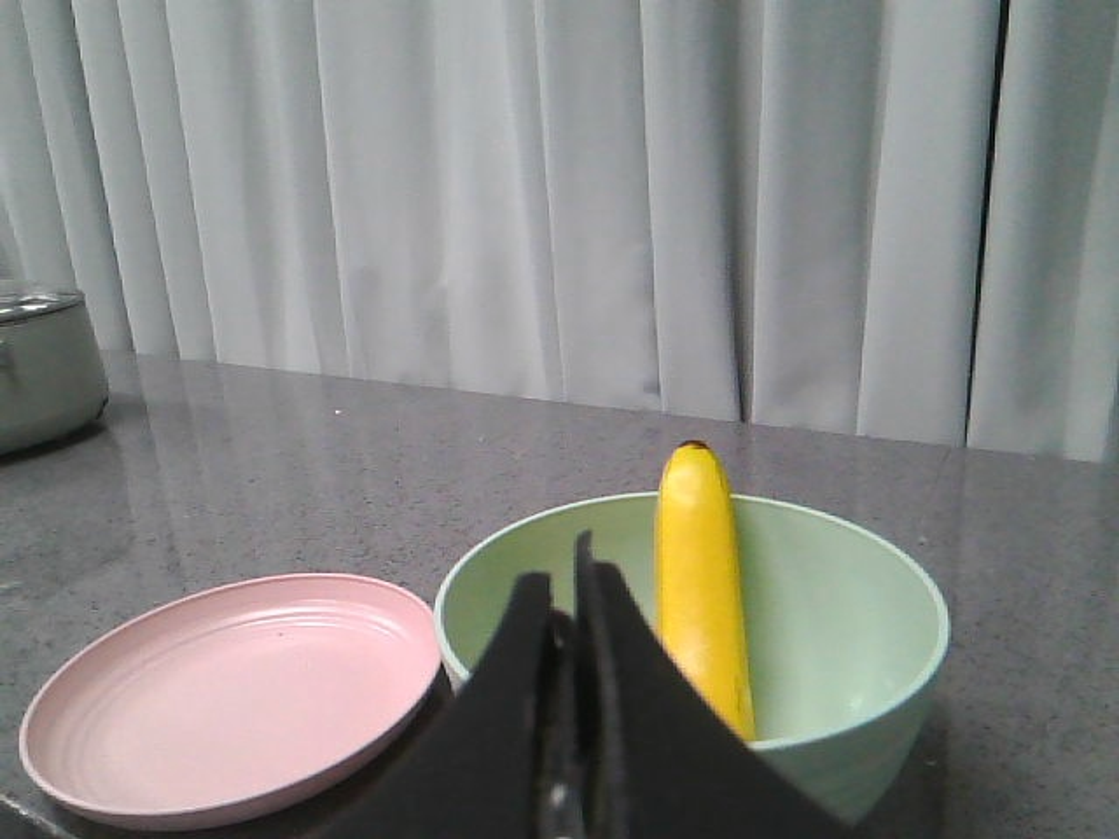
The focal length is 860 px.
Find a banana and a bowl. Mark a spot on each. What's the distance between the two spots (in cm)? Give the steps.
Banana: pixel (701, 588), depth ≈ 38.7 cm
Bowl: pixel (838, 628), depth ≈ 39.5 cm
Difference across the image ≈ 6.6 cm
Depth difference = 39.5 - 38.7 = 0.8 cm
Distance = √(difference across the image² + depth difference²) = √(6.6² + 0.8²) = 6.6 cm
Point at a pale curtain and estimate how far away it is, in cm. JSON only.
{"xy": [527, 193], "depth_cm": 89.5}
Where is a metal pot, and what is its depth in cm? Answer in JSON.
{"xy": [46, 367], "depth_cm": 88.5}
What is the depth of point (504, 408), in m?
0.948
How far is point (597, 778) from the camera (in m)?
0.083
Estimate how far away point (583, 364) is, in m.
0.929
